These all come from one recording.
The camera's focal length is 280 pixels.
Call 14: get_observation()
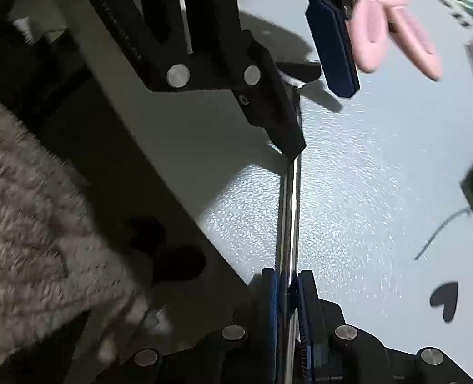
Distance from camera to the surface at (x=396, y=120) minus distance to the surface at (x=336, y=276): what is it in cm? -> The camera's distance to the surface at (x=396, y=120) is greater than its distance to the surface at (x=336, y=276) by 3.6 centimetres.
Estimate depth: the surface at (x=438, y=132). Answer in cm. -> The distance between the lens and the surface at (x=438, y=132) is 21.9 centimetres.
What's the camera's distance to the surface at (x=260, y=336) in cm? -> Relative to the camera, the surface at (x=260, y=336) sits at a depth of 8.1 centimetres.
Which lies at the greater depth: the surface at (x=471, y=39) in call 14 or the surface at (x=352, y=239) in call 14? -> Checking the surface at (x=471, y=39) in call 14 against the surface at (x=352, y=239) in call 14, the farther from the camera turns out to be the surface at (x=471, y=39) in call 14.
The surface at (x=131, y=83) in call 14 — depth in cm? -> The photo places the surface at (x=131, y=83) in call 14 at a depth of 21.3 centimetres.
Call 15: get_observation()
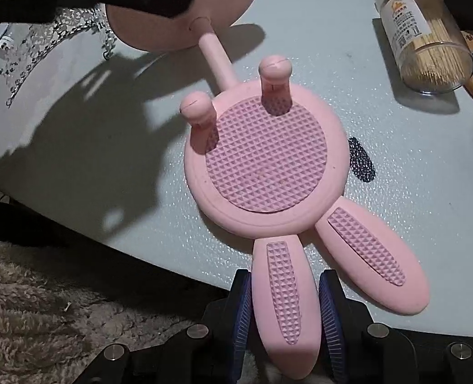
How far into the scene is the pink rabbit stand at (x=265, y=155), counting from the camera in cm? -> From where the picture was taken, the pink rabbit stand at (x=265, y=155) is about 12.2 centimetres away.
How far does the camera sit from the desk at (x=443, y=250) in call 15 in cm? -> The desk at (x=443, y=250) in call 15 is at a depth of 11.8 centimetres.
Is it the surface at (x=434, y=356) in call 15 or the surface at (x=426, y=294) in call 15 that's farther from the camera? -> Of the surface at (x=434, y=356) in call 15 and the surface at (x=426, y=294) in call 15, the camera is farther from the surface at (x=426, y=294) in call 15.
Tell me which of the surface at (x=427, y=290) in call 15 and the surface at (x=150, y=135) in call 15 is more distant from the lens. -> Of the surface at (x=427, y=290) in call 15 and the surface at (x=150, y=135) in call 15, the more remote from the camera is the surface at (x=150, y=135) in call 15.
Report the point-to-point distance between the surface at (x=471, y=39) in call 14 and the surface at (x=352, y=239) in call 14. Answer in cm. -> The surface at (x=471, y=39) in call 14 and the surface at (x=352, y=239) in call 14 are 40.1 centimetres apart.
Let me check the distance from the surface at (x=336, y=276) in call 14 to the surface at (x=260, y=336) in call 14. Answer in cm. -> Measured in 3D, the distance from the surface at (x=336, y=276) in call 14 to the surface at (x=260, y=336) in call 14 is 12.0 centimetres.
